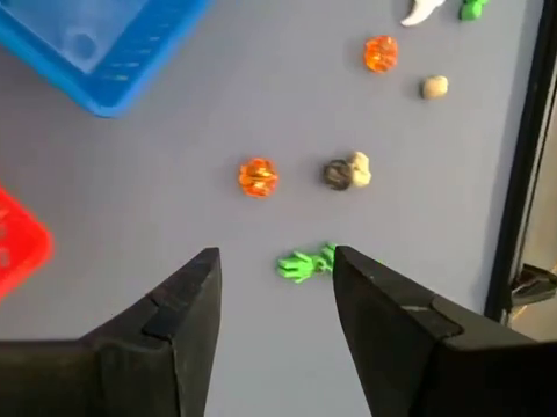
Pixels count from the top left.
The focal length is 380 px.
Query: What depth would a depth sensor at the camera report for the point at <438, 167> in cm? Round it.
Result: 33 cm
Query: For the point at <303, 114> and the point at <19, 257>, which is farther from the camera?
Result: the point at <303, 114>
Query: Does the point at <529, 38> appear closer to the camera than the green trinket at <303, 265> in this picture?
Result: no
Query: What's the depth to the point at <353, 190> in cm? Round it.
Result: 28 cm
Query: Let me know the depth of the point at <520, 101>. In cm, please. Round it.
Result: 37 cm
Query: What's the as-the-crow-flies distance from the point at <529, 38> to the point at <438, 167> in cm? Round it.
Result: 15 cm
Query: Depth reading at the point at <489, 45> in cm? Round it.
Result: 33 cm
